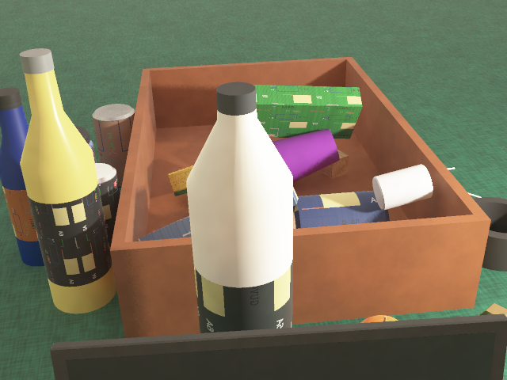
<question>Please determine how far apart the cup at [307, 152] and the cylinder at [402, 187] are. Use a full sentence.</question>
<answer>The straight-line distance between the cup at [307, 152] and the cylinder at [402, 187] is 8.8 inches.</answer>
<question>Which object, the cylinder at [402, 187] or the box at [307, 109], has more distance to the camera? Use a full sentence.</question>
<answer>As for the cylinder at [402, 187] and the box at [307, 109], the farther away is the box.</answer>
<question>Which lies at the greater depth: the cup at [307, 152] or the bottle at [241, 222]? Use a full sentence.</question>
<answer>Of the pair the cup at [307, 152] and the bottle at [241, 222], the one farther out is the cup.</answer>
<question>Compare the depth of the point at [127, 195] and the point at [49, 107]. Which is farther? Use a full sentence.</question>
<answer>Of the point at [127, 195] and the point at [49, 107], the one sitting further away is the point at [127, 195].</answer>
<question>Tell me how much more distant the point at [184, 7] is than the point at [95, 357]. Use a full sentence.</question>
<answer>The front-to-back separation from the point at [95, 357] back to the point at [184, 7] is 68.4 inches.</answer>
